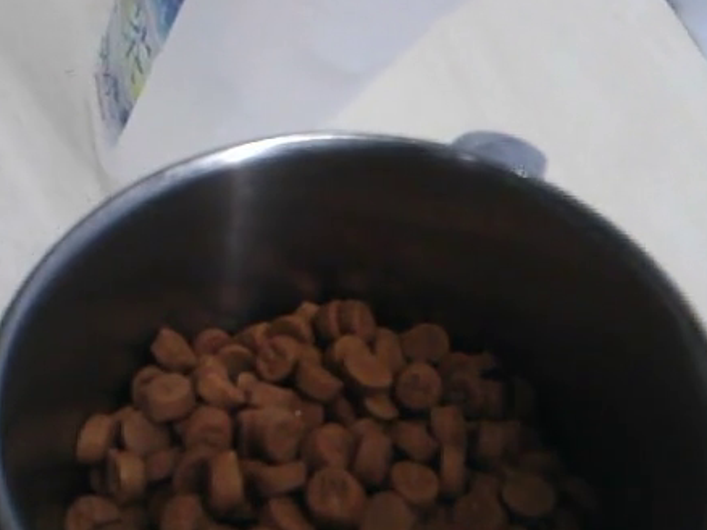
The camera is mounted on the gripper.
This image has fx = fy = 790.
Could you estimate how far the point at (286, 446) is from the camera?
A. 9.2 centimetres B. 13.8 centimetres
A.
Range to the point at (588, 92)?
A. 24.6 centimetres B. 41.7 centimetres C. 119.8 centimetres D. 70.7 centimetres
B.
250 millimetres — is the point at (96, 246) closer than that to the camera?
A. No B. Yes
B.
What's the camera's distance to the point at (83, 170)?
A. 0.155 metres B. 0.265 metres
B.
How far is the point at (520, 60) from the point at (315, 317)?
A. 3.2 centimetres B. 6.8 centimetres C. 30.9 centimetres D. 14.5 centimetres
C.
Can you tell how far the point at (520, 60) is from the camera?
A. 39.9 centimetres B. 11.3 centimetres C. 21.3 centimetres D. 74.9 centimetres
A.
